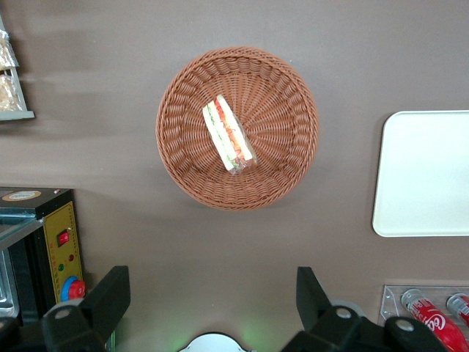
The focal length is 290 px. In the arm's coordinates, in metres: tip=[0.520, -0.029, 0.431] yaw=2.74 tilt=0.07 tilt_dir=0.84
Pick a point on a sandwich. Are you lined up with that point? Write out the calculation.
Sandwich: at (228, 133)
Where the gripper would land: (231, 170)
Error right in the picture: about -0.006 m
Error up in the picture: about 0.055 m
Picture right, in the arm's axes = (cos(yaw), sin(yaw)) = (cos(2.74), sin(2.74)) = (-0.920, 0.391)
Picture up, in the arm's axes = (-sin(yaw), cos(yaw)) = (-0.391, -0.920)
Move = error right * picture right + error up * picture up = -0.006 * (-0.920, 0.391) + 0.055 * (-0.391, -0.920) = (-0.016, -0.053) m
Goal = tip + move = (0.520, -0.029) + (-0.016, -0.053) = (0.504, -0.082) m
Distance to move = sqrt((-0.016)^2 + (-0.053)^2) = 0.055 m
Lined up (within 0.02 m)? 0.055 >= 0.02, so no
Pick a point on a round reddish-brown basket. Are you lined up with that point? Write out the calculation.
Round reddish-brown basket: at (282, 88)
Where the gripper would land: (231, 170)
Error right in the picture: about 0.091 m
Error up in the picture: about 0.133 m
Picture right, in the arm's axes = (cos(yaw), sin(yaw)) = (cos(2.74), sin(2.74)) = (-0.920, 0.391)
Picture up, in the arm's axes = (-sin(yaw), cos(yaw)) = (-0.391, -0.920)
Move = error right * picture right + error up * picture up = 0.091 * (-0.920, 0.391) + 0.133 * (-0.391, -0.920) = (-0.136, -0.087) m
Goal = tip + move = (0.520, -0.029) + (-0.136, -0.087) = (0.384, -0.116) m
Distance to move = sqrt((-0.136)^2 + (-0.087)^2) = 0.161 m
Lined up (within 0.02 m)? 0.161 >= 0.02, so no
